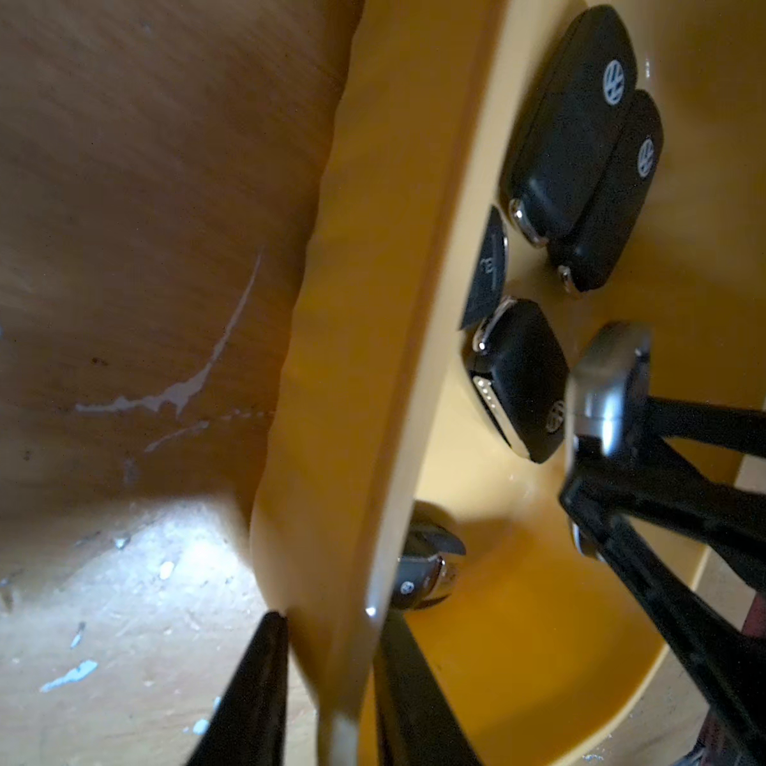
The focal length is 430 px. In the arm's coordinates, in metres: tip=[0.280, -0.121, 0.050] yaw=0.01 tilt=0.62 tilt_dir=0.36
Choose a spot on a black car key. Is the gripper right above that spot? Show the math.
Black car key: pixel (586, 253)
Spot straight below the gripper: (246, 536)
Error right in the image ≈ 0.120 m
Error up in the image ≈ 0.076 m
Image right, in the arm's axes = (cos(yaw), sin(yaw)) = (cos(0.01), sin(0.01)) = (1.000, 0.010)
Image up, in the arm's axes = (-sin(yaw), cos(yaw)) = (-0.010, 1.000)
Move = error right · image right + error up · image up = 0.120 · (1.000, 0.010) + 0.076 · (-0.010, 1.000) = (0.119, 0.077) m
Goal = tip + move = (0.280, -0.121) + (0.119, 0.077) = (0.399, -0.044) m
Length of the move = √(0.119² + 0.077²) = 0.142 m
Lined up (within 0.02 m)? 0.142 ≥ 0.02, so no
